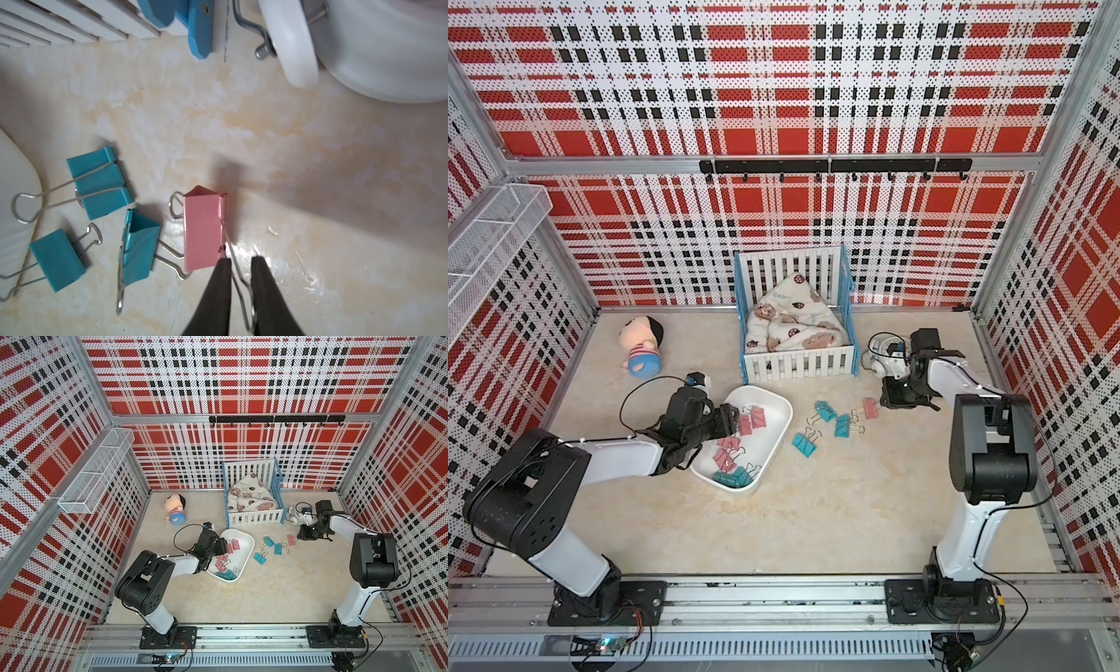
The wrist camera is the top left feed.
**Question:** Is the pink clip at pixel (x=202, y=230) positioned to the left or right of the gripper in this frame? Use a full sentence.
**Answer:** With respect to the fingers, the pink clip at pixel (x=202, y=230) is located on the left.

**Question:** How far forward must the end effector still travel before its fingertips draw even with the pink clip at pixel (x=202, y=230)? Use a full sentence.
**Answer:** Along the tool axis, the pink clip at pixel (x=202, y=230) sits beyond the tool tip by 2.9 centimetres.

